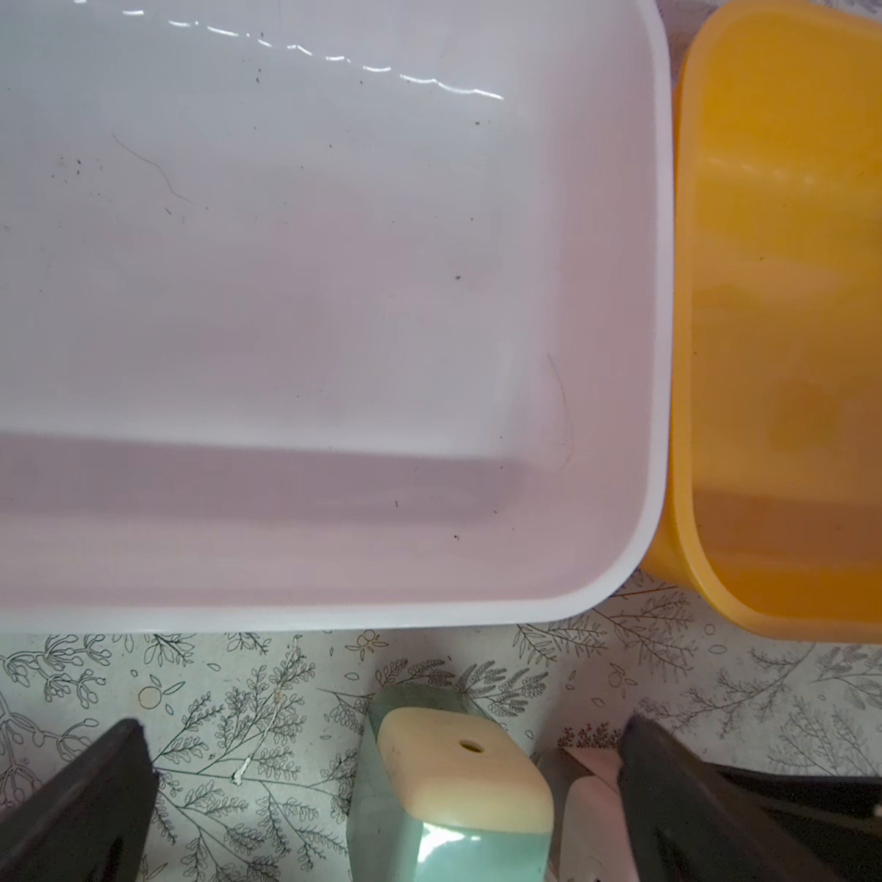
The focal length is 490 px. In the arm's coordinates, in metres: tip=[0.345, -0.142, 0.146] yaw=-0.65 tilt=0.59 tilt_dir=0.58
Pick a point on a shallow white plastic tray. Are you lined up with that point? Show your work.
Shallow white plastic tray: at (187, 301)
Where the gripper would land: (328, 601)
Offset right in the image: about -0.064 m
Offset up in the image: about 0.125 m
Image right, in the arm's axes = (cos(yaw), sin(yaw)) = (cos(-0.65), sin(-0.65)) = (0.796, -0.605)
Image up, in the arm's axes = (-sin(yaw), cos(yaw)) = (0.605, 0.796)
Move = offset right * image right + offset up * image up = -0.064 * (0.796, -0.605) + 0.125 * (0.605, 0.796) = (0.025, 0.138) m
Goal = tip + move = (0.345, -0.142) + (0.025, 0.138) = (0.370, -0.004) m
Distance to move = sqrt(0.025^2 + 0.138^2) = 0.140 m
Lined up (within 0.02 m)? 0.140 >= 0.02, so no
